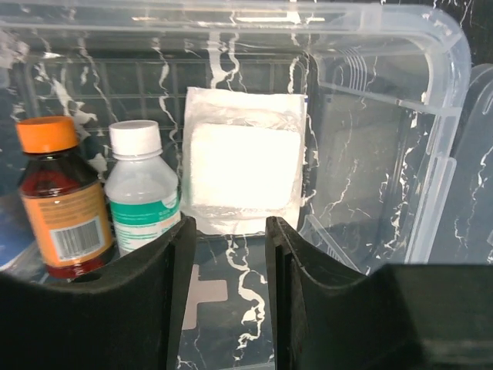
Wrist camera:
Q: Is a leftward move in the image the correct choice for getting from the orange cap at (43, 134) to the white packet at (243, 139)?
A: No
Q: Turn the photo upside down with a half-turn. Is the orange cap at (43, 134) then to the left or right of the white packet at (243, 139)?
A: Right
